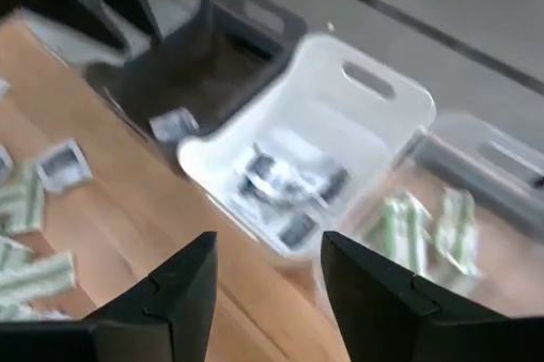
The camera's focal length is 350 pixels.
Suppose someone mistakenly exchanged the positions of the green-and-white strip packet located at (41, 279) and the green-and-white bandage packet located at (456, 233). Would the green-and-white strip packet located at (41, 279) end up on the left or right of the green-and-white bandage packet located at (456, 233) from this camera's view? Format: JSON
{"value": "right"}

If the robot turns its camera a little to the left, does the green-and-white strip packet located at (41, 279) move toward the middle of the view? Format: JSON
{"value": "yes"}

